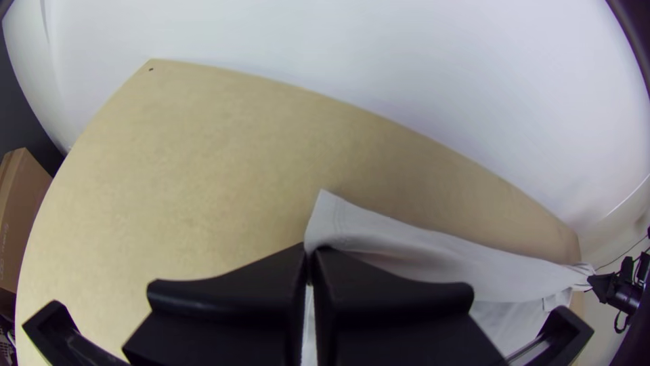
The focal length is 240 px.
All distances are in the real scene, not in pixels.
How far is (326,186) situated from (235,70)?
19.2 cm

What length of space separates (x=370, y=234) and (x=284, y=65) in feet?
0.70

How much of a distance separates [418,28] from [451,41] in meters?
0.04

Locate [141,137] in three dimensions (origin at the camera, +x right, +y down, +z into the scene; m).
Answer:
(-0.167, -0.048, 0.185)

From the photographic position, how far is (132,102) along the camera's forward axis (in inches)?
7.91

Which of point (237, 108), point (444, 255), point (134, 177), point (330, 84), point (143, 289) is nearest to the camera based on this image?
point (143, 289)

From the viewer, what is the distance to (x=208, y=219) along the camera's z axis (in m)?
0.17

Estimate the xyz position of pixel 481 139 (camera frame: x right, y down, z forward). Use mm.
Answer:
(260, -71, 281)

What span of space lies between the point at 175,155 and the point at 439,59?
290 millimetres

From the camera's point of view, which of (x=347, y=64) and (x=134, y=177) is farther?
(x=347, y=64)

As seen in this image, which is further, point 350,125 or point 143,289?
point 350,125

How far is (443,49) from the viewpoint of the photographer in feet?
0.63

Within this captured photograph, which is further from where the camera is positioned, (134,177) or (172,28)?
(172,28)

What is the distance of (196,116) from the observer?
211mm

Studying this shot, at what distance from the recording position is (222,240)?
0.16m

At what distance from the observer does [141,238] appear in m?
0.14

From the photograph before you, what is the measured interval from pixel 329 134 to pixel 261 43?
0.13 meters

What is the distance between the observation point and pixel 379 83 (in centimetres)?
25.3

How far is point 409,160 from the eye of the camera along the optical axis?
252 mm

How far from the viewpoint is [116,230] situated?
0.459ft

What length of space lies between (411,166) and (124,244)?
0.957 feet

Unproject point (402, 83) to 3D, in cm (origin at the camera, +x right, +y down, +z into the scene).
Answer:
(11.0, -12.3, 24.5)

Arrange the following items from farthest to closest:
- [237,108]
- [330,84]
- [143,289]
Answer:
[330,84]
[237,108]
[143,289]
